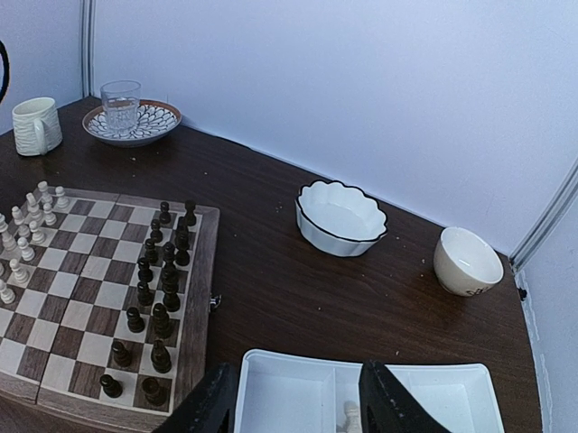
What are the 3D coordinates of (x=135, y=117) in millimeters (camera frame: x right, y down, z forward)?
(-314, -193, 536)

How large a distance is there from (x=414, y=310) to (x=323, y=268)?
0.450ft

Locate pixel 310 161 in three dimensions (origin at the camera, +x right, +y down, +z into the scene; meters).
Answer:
(0.035, -0.107, 0.619)

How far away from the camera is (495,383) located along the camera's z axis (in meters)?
0.296

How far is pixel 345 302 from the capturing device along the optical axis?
1.183 ft

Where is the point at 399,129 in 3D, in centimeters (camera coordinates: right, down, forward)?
(19.6, -15.6, 52.7)

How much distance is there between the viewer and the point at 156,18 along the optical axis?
1.789ft

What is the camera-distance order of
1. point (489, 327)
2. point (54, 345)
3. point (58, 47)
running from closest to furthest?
point (54, 345), point (489, 327), point (58, 47)

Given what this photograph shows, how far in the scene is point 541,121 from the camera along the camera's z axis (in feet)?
1.368

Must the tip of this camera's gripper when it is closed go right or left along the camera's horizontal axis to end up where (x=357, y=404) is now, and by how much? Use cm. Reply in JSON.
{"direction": "right", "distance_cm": 6.1}

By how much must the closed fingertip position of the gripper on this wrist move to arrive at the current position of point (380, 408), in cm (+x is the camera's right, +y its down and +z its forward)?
(2.3, 0.0, -2.0)

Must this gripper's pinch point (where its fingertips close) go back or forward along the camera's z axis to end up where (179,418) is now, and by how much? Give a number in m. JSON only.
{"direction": "back", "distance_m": 0.033}

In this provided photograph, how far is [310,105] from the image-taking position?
1.836ft

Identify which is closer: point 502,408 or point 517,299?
point 502,408

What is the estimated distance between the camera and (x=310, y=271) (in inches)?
15.30

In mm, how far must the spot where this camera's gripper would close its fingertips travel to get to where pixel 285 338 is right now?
225

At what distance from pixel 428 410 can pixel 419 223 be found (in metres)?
0.360

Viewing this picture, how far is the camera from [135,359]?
8.64 inches

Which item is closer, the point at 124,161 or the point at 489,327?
the point at 489,327

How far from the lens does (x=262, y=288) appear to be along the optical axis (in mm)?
349

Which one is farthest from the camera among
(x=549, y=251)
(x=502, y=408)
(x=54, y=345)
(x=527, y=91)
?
(x=549, y=251)

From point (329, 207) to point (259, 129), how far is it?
0.247m

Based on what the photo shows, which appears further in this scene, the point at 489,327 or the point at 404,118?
the point at 404,118

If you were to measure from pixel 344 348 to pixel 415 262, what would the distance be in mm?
211

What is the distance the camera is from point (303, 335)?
313 millimetres

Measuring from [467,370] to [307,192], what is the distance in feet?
1.071

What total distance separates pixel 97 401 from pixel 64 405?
3.1 cm
